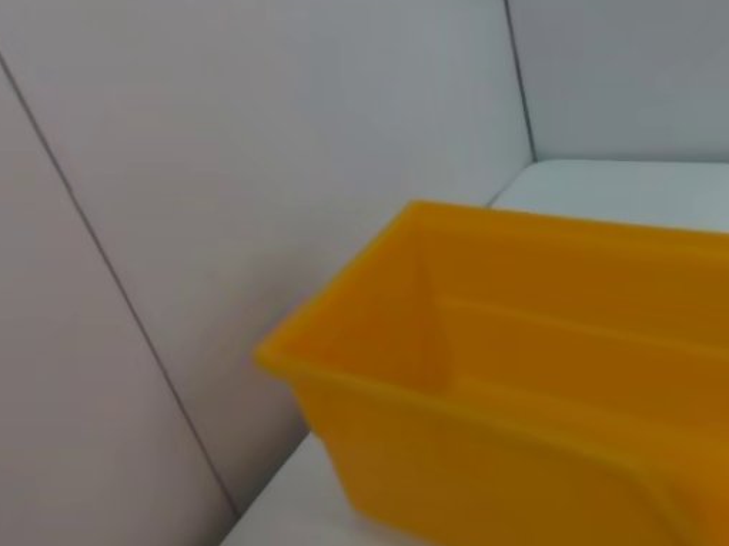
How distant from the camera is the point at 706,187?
62.8 cm

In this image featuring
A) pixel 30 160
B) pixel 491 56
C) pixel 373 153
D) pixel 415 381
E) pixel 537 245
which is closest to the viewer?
pixel 30 160

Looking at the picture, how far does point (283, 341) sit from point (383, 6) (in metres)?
0.261

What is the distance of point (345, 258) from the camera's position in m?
0.559

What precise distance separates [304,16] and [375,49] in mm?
70

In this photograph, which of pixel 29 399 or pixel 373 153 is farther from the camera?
pixel 373 153

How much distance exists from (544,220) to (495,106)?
283 millimetres

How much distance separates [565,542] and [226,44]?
0.293 meters

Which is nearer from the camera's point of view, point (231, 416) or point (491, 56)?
point (231, 416)

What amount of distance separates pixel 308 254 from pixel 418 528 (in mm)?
181

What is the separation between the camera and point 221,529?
499mm

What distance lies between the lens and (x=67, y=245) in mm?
397

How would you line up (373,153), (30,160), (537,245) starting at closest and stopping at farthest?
(30,160) < (537,245) < (373,153)

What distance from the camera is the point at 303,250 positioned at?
525 mm

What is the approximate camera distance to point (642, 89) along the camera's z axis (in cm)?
66.3

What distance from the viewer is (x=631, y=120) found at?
0.683 metres

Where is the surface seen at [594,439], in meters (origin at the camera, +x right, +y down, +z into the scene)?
(0.120, 0.087, 0.454)

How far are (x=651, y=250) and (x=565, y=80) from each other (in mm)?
331

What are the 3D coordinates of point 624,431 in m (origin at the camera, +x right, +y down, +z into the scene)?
(0.135, 0.083, 0.452)

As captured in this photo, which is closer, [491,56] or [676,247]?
[676,247]

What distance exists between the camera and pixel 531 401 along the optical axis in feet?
1.592

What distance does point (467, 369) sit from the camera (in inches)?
19.95

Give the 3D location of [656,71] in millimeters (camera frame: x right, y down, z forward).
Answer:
(220, -151, 649)
